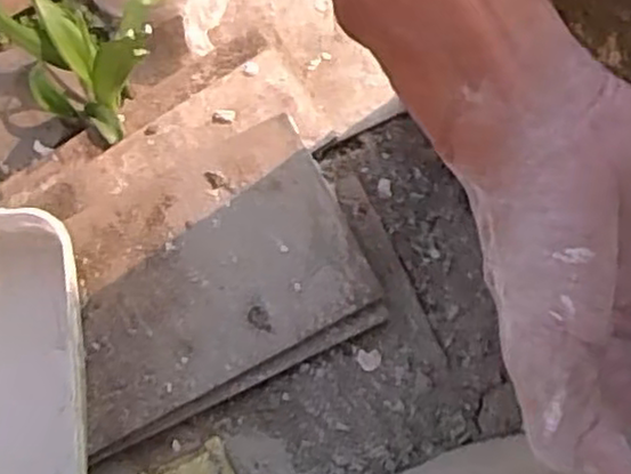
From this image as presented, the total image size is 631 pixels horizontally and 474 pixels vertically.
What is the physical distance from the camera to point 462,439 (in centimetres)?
58.3

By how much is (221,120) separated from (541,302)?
1.310 feet

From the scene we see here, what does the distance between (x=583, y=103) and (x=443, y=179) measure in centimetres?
40.3

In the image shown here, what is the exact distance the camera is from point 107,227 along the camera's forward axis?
1.830 feet

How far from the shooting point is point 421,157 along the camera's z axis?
25.71 inches

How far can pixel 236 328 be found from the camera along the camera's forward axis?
563mm

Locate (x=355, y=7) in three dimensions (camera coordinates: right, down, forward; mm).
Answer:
(12, -70, 242)

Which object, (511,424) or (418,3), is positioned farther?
(511,424)

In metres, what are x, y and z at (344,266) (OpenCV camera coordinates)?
(0.019, 0.020, 0.576)

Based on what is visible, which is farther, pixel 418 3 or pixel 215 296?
pixel 215 296

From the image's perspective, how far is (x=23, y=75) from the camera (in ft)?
1.98

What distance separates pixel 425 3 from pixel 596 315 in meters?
0.10

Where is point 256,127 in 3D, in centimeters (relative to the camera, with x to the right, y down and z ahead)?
(-4.5, -8.2, 58.6)

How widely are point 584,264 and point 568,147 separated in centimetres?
3.4

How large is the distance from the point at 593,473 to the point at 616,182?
8.4 centimetres

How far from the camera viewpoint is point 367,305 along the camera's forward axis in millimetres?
580

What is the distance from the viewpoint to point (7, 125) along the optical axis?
0.60 metres

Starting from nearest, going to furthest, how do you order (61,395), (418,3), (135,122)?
(418,3), (61,395), (135,122)

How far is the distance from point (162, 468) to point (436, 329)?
221mm

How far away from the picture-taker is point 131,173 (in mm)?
587

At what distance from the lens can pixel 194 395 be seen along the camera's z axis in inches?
21.81

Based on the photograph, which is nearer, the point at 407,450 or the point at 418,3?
the point at 418,3

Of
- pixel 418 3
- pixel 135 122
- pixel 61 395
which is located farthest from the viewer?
pixel 135 122
